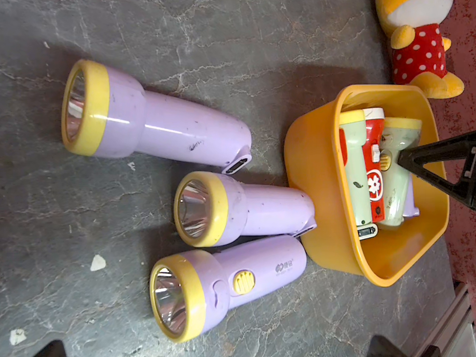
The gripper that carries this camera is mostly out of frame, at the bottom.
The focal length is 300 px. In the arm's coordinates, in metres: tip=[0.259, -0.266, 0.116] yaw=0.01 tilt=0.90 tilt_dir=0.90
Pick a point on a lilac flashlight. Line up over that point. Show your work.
Lilac flashlight: at (120, 120)
Where the gripper would land: (105, 303)
Error right in the picture ≈ -0.014 m, ignoring height (the point only appears right of the landing spot because of the viewpoint)
Error up in the picture ≈ 0.089 m
Picture right, in the arm's axes = (cos(yaw), sin(yaw)) = (cos(0.01), sin(0.01)) = (1.000, 0.010)
Picture up, in the arm's axes = (-sin(yaw), cos(yaw)) = (-0.010, 1.000)
Move = error right * picture right + error up * picture up = -0.014 * (1.000, 0.010) + 0.089 * (-0.010, 1.000) = (-0.015, 0.089) m
New position = tip + move = (0.259, -0.266) + (-0.015, 0.089) = (0.244, -0.177) m
Length of the move = sqrt((-0.015)^2 + 0.089^2) = 0.090 m
Lined up to begin with (within 0.02 m)? 0.090 >= 0.02, so no
